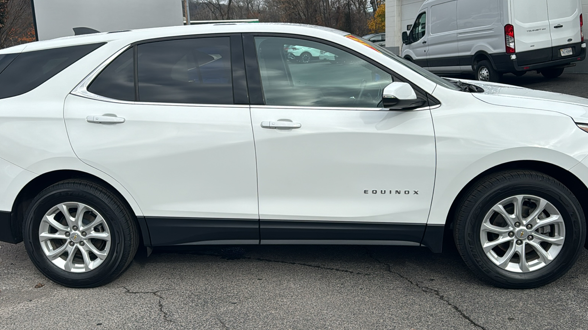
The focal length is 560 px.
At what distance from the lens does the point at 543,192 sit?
3426 millimetres

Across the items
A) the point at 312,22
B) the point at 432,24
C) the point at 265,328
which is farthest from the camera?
the point at 312,22

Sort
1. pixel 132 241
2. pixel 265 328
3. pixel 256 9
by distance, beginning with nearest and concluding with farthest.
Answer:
pixel 265 328
pixel 132 241
pixel 256 9

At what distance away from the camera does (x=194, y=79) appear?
146 inches

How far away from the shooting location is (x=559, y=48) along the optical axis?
12.3 m

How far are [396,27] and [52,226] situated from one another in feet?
70.6

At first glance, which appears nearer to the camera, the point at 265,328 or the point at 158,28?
the point at 265,328

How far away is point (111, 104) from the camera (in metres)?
3.70

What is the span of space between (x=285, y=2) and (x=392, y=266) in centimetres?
4263

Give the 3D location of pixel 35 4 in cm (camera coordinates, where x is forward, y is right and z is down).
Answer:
(950, -439, -272)

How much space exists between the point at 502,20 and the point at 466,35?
4.61 feet

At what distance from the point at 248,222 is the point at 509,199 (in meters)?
1.64

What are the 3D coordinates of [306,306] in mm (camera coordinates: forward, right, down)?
(3455, 75, 868)

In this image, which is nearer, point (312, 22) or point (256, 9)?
point (312, 22)

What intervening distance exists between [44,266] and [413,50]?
14272 mm

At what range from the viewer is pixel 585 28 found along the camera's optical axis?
554 inches

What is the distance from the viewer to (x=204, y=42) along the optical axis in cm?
377

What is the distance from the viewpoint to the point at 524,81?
14.1 meters

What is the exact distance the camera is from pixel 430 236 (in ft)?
11.9

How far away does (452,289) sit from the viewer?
3.62 meters

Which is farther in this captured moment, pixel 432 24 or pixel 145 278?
pixel 432 24

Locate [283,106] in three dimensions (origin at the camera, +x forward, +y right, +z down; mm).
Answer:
(3601, -64, -378)

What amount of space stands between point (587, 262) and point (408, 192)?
147 cm
